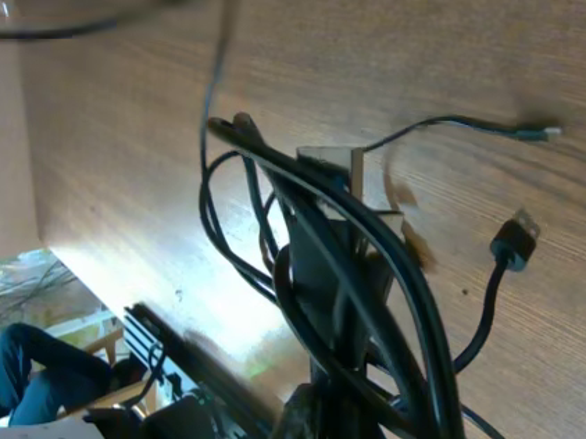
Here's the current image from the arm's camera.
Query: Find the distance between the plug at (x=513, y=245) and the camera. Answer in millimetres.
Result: 266 millimetres
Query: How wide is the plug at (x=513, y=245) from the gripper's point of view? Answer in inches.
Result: 0.9 inches
